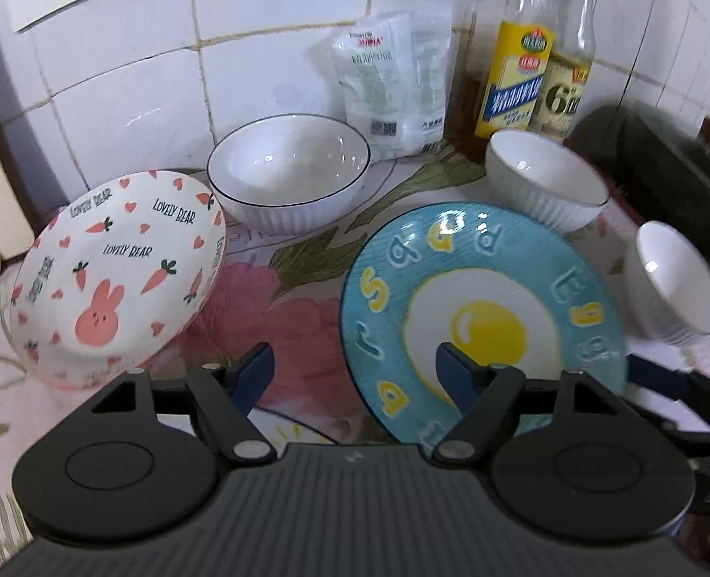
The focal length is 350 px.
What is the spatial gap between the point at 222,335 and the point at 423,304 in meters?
0.138

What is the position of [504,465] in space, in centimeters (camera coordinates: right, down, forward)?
(2.8, 3.3, 5.5)

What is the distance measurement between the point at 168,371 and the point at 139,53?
0.842 ft

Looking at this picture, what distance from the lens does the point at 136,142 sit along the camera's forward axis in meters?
0.268

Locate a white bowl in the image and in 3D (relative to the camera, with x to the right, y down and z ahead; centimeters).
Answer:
(290,180), at (-5.5, -9.1, 28.2)

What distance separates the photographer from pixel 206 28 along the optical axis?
0.680 ft

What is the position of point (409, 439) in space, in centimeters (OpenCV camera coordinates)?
(2.8, 7.7, 16.5)

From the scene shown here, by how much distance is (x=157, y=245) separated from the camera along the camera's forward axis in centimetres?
25.2

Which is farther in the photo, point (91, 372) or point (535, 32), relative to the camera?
point (535, 32)

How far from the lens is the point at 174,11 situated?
0.600 ft

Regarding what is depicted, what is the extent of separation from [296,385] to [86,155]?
0.994ft

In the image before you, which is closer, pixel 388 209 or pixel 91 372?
pixel 91 372

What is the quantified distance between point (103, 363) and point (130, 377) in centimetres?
15.9

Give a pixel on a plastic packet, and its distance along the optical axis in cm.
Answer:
(394, 82), 26.1 cm

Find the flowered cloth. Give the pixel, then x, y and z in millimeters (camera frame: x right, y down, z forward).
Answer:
[297, 315], at (-39, 18, 233)

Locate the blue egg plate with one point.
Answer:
(483,306)

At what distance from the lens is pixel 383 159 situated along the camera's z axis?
0.320 meters

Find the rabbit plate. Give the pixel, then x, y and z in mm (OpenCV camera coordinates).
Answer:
(114, 278), at (-192, -5, 232)

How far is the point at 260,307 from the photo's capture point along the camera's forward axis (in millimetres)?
235

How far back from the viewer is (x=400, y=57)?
25.1cm

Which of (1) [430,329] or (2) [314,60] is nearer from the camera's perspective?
(1) [430,329]

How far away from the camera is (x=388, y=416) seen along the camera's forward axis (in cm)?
17.2
